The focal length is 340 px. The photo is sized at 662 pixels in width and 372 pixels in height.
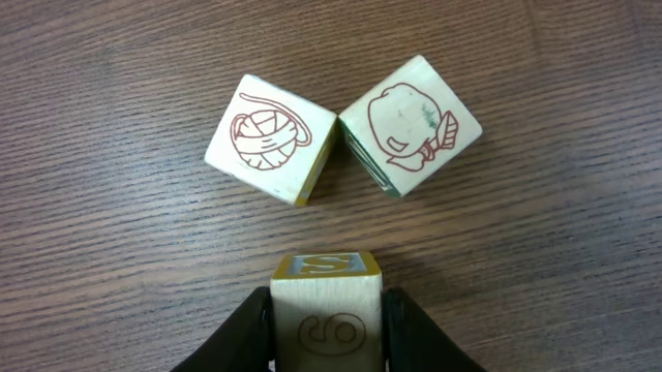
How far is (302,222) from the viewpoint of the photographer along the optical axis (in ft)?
0.407

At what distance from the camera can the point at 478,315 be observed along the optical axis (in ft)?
0.393

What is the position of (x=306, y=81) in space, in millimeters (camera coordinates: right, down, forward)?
(-9, -40, 126)

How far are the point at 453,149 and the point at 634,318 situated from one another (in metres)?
0.096

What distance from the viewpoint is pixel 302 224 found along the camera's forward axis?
4.88 inches

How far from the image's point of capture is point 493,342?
0.119 m

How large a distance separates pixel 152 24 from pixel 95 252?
9.1 centimetres

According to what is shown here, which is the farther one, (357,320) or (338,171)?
(338,171)

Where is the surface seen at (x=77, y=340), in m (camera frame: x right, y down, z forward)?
(-0.097, 0.058, 0.126)

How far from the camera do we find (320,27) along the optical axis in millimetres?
127

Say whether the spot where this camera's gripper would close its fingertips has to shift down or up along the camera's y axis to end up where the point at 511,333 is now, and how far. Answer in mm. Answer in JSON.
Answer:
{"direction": "down", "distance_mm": 19}

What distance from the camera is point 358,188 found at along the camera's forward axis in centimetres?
12.4

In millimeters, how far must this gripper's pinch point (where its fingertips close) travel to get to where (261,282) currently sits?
38

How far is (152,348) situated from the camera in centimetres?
12.5

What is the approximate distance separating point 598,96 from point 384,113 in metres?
0.088

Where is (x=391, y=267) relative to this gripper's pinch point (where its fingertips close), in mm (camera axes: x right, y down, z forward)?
(23, -5, 27)

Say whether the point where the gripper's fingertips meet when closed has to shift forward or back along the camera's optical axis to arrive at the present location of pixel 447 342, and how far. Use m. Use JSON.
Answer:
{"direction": "back", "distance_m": 0.032}

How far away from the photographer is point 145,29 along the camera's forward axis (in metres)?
0.130

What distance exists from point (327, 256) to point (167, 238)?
0.207 feet

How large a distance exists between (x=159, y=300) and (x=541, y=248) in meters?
0.142

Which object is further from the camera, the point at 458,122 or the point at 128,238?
the point at 128,238

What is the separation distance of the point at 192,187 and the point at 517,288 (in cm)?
12.5

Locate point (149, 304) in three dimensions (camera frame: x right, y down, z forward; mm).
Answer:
(-69, 44, 125)

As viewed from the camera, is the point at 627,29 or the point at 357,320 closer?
the point at 357,320

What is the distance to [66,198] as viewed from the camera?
0.422 feet
